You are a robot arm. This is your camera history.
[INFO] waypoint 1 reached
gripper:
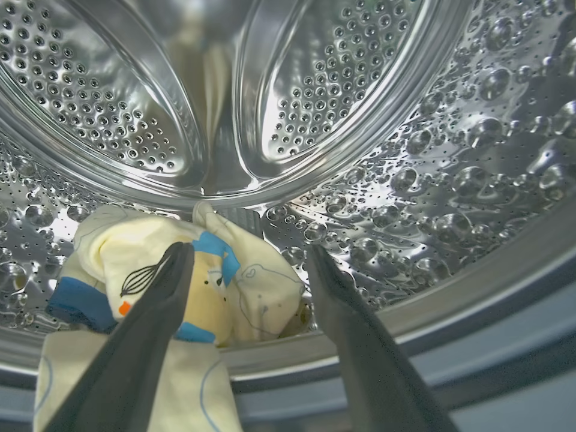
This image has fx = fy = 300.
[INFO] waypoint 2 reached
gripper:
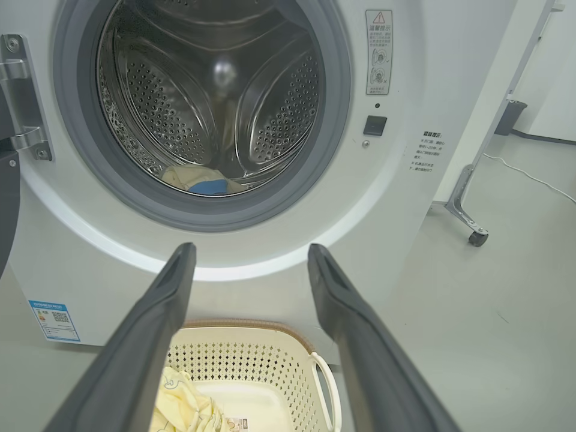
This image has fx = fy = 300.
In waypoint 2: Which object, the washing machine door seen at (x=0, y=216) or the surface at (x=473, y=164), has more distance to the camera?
The surface at (x=473, y=164).
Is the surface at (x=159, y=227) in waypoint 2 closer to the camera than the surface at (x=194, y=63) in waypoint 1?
No.
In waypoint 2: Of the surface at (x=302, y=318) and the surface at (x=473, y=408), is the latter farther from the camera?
Yes.
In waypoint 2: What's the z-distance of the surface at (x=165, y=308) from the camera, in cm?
7.7 cm.
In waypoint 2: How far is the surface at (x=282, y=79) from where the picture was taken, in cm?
38.4 cm.
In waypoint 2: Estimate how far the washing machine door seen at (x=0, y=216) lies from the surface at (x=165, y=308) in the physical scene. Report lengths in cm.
34.8 cm.
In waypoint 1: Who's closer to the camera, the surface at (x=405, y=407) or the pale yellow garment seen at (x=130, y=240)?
The surface at (x=405, y=407).
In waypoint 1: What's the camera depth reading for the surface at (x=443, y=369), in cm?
13.0 cm.
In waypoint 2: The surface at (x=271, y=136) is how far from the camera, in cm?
41.7 cm.
